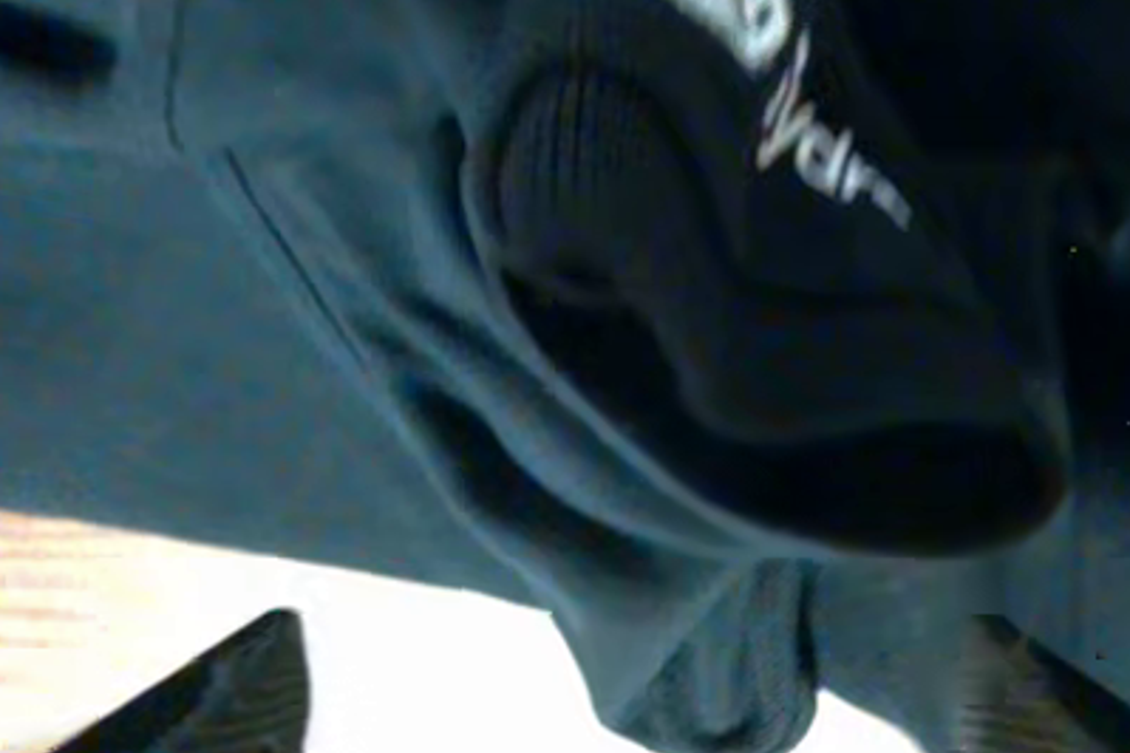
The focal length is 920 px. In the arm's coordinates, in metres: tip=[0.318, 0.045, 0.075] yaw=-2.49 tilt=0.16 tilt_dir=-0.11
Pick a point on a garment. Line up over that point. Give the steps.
Garment: at (128, 301)
Going straight down, the gripper lands at: (687, 393)
Gap right in the picture ≈ -0.113 m
Gap up in the picture ≈ 0.013 m
Picture right, in the arm's axes = (cos(yaw), sin(yaw)) = (cos(-2.49), sin(-2.49)) = (-0.795, -0.606)
Picture up, in the arm's axes = (-sin(yaw), cos(yaw)) = (0.606, -0.795)
Move = gap right × picture right + gap up × picture up = -0.113 × (-0.795, -0.606) + 0.013 × (0.606, -0.795) = (0.098, 0.058) m
Target = tip + move = (0.318, 0.045) + (0.098, 0.058) = (0.416, 0.103) m
Length of the move = √(0.098² + 0.058²) = 0.114 m
Lined up before moving (within 0.02 m)? 0.114 ≥ 0.02, so no
